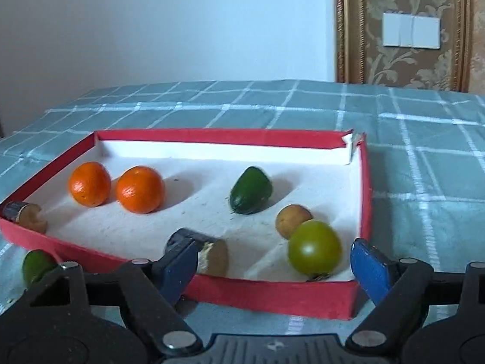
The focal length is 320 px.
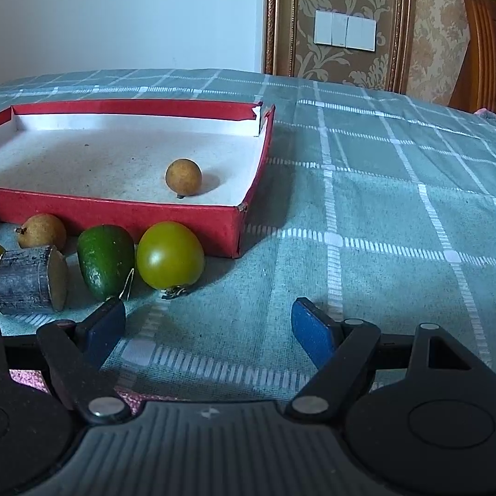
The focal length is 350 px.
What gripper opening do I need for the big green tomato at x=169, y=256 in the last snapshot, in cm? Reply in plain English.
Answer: Side to side, the width of the big green tomato at x=169, y=256 in the last snapshot is about 3.4 centimetres.
